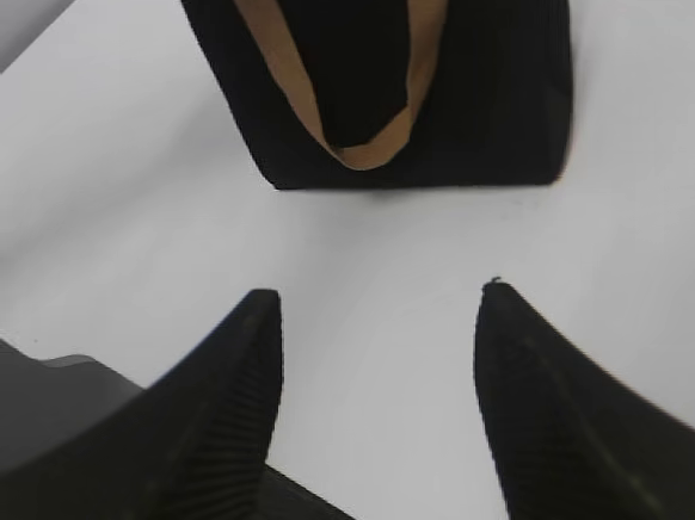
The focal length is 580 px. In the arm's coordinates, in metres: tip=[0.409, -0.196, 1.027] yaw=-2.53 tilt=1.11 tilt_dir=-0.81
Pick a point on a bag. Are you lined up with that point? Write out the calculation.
Bag: at (382, 54)
Going straight down, the gripper lands: below the picture
Error right in the picture ≈ -0.029 m
Error up in the picture ≈ 0.265 m
Picture right, in the arm's axes = (cos(yaw), sin(yaw)) = (cos(-2.53), sin(-2.53)) = (-0.819, -0.574)
Picture up, in the arm's axes = (-sin(yaw), cos(yaw)) = (0.574, -0.819)
Move = error right · picture right + error up · picture up = -0.029 · (-0.819, -0.574) + 0.265 · (0.574, -0.819) = (0.176, -0.200) m
Goal = tip + move = (0.409, -0.196) + (0.176, -0.200) = (0.585, -0.396) m
Distance to move = √(0.176² + (-0.200)²) = 0.266 m
Lined up (within 0.02 m)? 0.266 ≥ 0.02, so no
